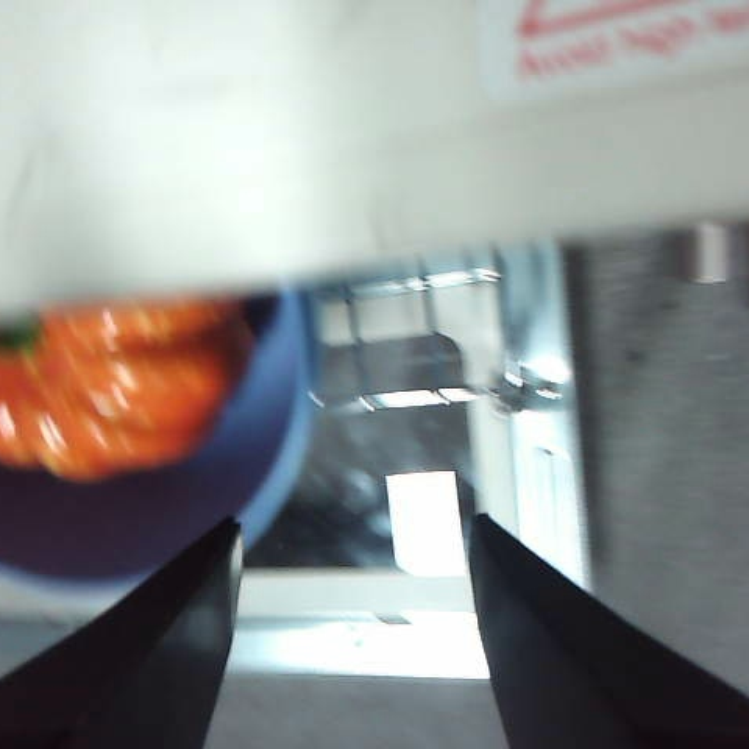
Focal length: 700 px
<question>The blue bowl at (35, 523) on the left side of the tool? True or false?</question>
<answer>True</answer>
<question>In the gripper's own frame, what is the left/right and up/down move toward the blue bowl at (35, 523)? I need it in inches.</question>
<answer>It's 3.5 inches to the left and 1.5 inches down in the gripper's frame.</answer>
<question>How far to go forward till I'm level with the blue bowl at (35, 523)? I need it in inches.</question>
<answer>Estimated 2.5 inches.</answer>
